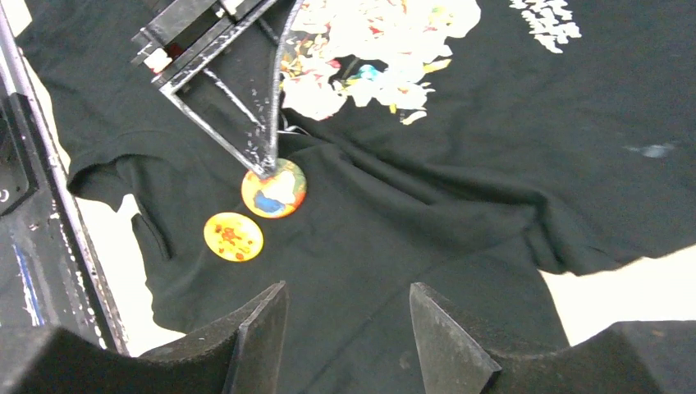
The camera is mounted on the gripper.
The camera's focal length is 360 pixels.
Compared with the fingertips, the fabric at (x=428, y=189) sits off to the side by 2.1 in to the right.
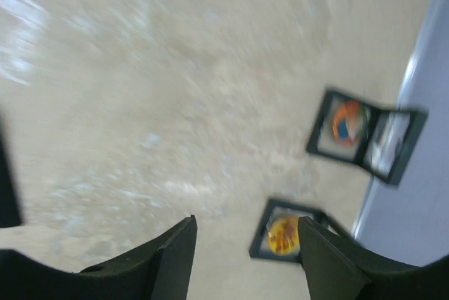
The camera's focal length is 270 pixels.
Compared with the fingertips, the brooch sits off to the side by 1.5 in to the right.
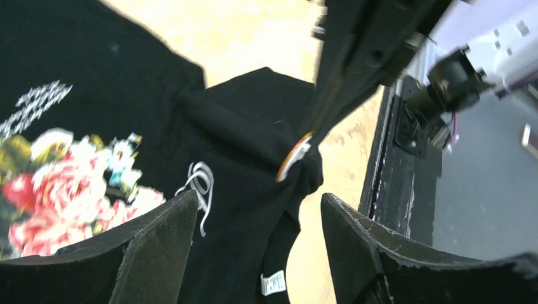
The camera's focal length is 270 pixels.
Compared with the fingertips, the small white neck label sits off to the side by 0.3 in to the right.
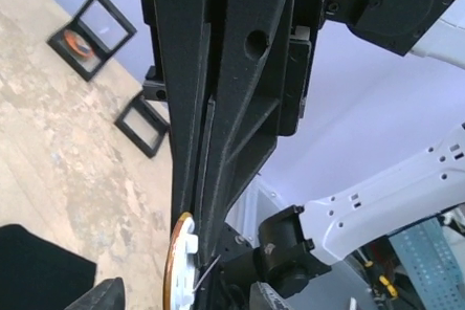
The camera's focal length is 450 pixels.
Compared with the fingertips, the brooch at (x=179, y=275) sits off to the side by 0.1 in to the left.
